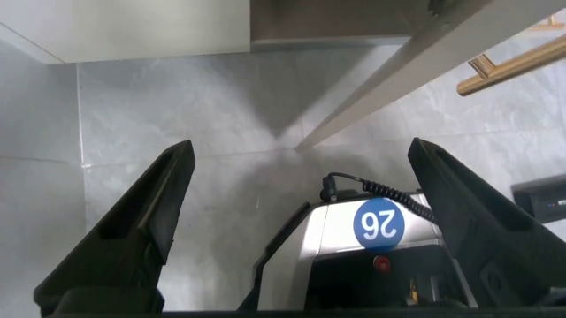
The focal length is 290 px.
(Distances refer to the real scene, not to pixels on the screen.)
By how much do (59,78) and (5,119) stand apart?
0.175m

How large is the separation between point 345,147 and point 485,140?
42.9cm

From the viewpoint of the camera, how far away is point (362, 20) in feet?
2.079

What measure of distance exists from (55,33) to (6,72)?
0.387 ft

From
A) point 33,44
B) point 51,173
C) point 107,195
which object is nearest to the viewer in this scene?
point 33,44

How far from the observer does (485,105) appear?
820 mm

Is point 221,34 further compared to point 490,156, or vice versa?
point 490,156

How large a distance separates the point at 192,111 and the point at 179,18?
274 millimetres

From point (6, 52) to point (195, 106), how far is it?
1.147ft

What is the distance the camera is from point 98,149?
68.6 centimetres

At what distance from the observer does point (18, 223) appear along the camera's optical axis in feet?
1.583

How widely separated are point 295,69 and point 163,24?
0.356 metres

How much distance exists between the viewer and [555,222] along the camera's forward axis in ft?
2.633

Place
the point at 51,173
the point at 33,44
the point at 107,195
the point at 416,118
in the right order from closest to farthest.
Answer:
1. the point at 33,44
2. the point at 51,173
3. the point at 107,195
4. the point at 416,118

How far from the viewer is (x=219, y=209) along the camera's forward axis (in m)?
0.723

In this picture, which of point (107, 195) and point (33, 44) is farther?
point (107, 195)

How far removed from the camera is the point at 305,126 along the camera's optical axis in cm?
75.0

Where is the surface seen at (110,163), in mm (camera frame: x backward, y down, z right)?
(-689, 2, -418)

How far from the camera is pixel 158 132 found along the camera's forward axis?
0.704m

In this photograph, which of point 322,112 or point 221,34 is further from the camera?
point 322,112

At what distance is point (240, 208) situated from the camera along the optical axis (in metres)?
0.730

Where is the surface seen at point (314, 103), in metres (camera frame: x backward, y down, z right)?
(-0.753, -0.157, 0.085)

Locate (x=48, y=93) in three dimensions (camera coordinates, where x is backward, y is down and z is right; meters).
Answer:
(-0.570, -0.143, -0.476)
